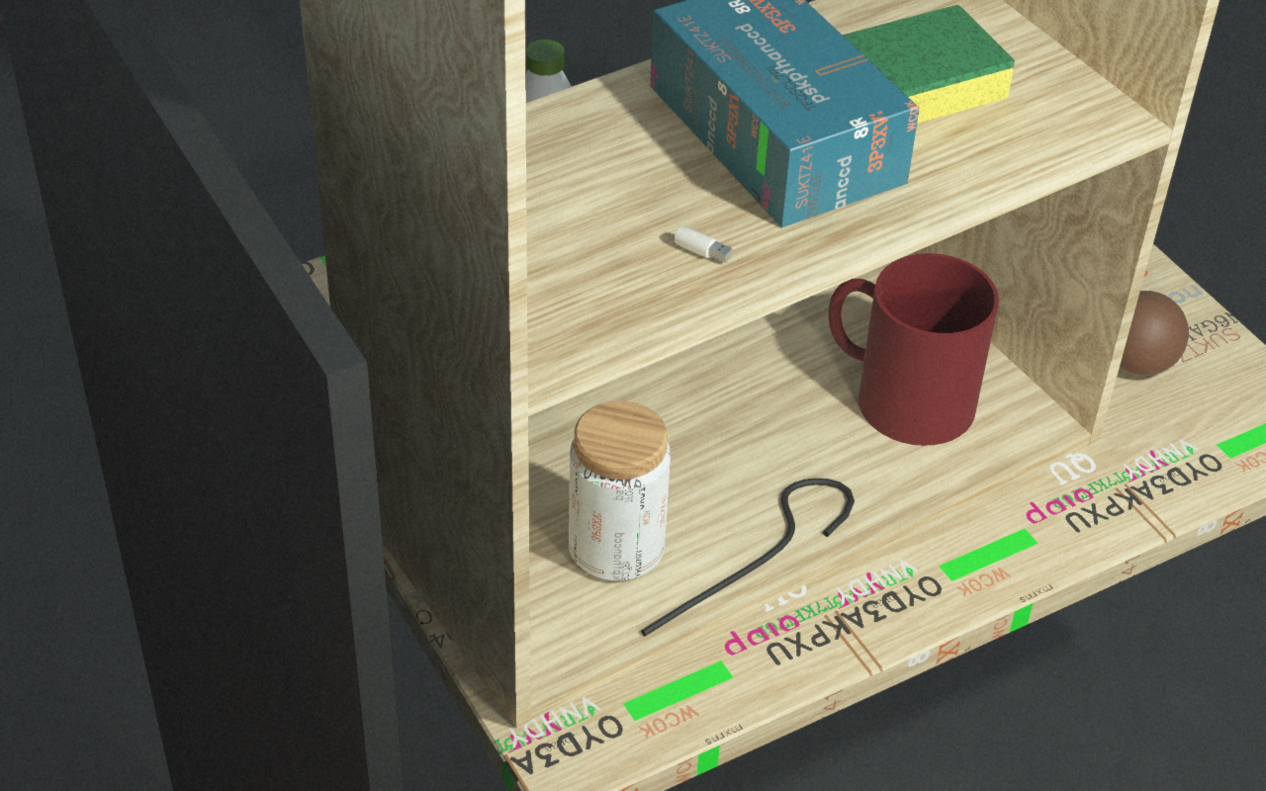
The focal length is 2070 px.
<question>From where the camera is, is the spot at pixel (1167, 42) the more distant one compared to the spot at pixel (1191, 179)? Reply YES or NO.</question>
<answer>NO.</answer>
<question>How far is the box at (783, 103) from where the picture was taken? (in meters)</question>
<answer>~1.27 m.</answer>
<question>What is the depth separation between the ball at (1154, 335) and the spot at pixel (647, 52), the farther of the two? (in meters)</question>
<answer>~1.53 m.</answer>
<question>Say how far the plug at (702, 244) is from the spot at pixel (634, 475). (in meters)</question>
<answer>~0.19 m.</answer>
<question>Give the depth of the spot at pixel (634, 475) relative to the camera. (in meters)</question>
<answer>~1.37 m.</answer>
